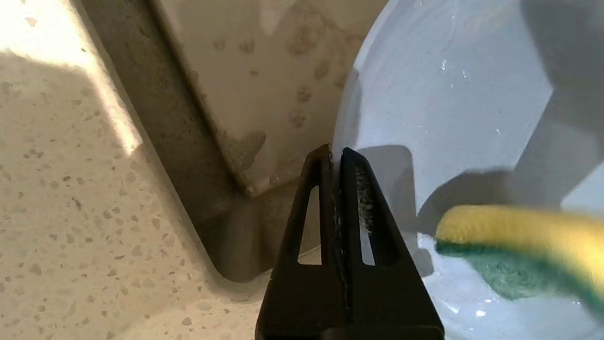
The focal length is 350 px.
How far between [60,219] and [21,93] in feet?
0.160

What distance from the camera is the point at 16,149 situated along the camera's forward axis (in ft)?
0.424

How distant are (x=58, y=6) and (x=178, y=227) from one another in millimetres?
95

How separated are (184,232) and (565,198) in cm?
18.8

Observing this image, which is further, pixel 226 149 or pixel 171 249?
pixel 226 149

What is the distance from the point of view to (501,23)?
0.501 feet

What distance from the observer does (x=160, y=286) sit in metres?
0.139

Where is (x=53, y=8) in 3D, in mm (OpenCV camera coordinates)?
(-93, -60, 130)

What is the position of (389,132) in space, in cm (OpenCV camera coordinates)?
(3.6, -1.6, 14.8)

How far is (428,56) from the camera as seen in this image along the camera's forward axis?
0.479 ft

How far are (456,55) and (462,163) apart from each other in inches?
1.96

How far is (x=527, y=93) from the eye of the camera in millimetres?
168

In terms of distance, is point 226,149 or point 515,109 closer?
point 515,109

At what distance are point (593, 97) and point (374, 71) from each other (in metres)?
0.122

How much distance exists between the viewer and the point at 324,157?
12.2cm

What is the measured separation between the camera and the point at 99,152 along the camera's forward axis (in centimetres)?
13.5

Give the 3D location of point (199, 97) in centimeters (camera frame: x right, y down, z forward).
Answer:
(-9.5, -6.7, 32.7)

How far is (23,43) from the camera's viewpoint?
12.9 cm

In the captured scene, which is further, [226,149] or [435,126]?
[226,149]

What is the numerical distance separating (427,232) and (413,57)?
0.258 feet

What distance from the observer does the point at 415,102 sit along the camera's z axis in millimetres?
150
